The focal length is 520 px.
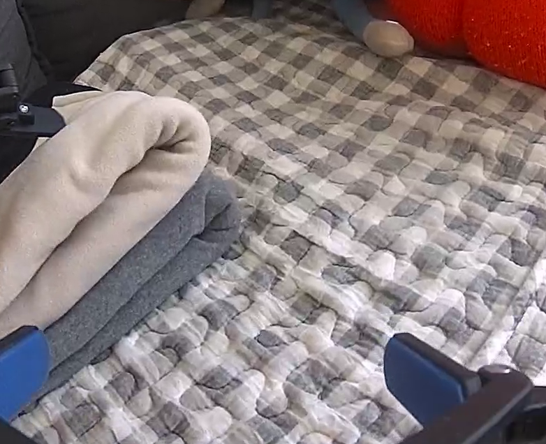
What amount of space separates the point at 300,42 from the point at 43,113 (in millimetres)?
255

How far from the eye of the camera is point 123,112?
0.252m

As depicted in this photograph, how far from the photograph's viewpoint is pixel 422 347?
0.118 meters

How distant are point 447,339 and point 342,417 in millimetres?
62

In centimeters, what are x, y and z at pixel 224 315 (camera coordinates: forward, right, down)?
(26.7, -2.5, 4.8)

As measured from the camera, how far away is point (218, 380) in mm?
238

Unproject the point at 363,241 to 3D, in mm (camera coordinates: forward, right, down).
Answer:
(289, 51, 11)

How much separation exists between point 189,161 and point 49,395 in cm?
14.2

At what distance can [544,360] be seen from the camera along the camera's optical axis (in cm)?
20.3

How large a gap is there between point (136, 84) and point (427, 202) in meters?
0.271

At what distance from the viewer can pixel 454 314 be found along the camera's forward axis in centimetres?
24.0

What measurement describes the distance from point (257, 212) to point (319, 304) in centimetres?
8.0

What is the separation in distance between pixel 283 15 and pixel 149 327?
393mm

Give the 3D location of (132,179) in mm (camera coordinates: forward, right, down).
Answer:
(243, -67, -21)

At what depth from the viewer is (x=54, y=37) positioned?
1.706 ft

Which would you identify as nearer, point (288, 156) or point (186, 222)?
point (186, 222)

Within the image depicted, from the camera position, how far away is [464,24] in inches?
14.53

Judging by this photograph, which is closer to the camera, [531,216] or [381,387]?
[381,387]

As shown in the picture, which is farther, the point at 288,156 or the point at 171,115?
the point at 288,156

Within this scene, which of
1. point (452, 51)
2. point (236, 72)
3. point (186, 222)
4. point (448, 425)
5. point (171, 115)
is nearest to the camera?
point (448, 425)

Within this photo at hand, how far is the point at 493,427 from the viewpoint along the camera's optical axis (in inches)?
2.83

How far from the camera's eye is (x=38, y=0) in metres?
0.492

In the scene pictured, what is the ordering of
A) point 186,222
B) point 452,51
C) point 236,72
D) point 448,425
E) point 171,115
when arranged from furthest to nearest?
point 236,72
point 452,51
point 186,222
point 171,115
point 448,425
